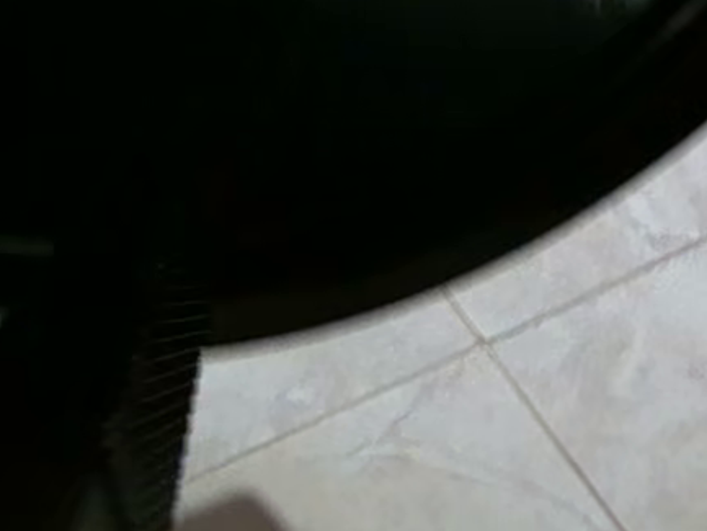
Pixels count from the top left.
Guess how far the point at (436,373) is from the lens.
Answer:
48.3 cm
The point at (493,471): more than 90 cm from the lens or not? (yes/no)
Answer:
no
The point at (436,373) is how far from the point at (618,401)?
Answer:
8.2 cm
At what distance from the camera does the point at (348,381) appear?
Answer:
49.6 cm
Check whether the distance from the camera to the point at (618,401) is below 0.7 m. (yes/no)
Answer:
yes
